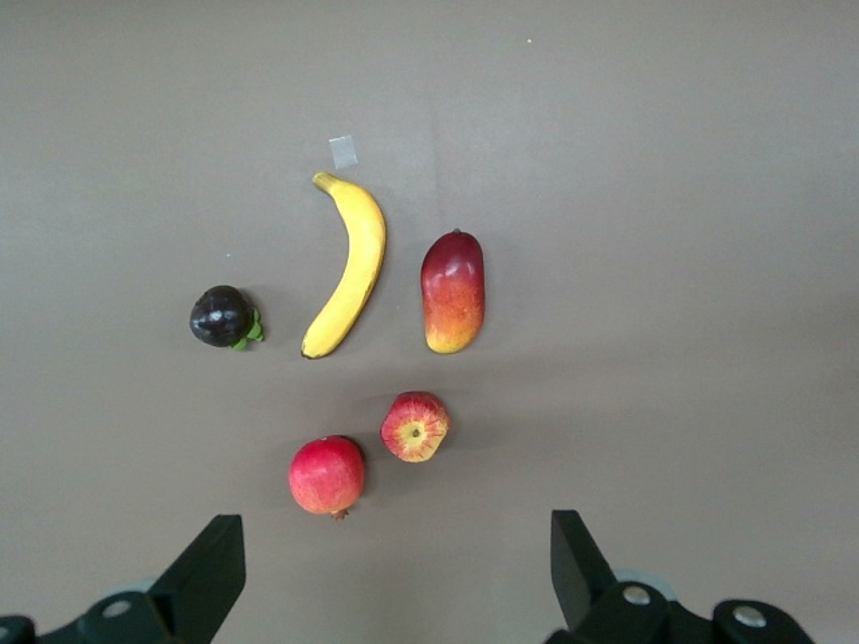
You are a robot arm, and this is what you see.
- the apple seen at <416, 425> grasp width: 6.0 centimetres
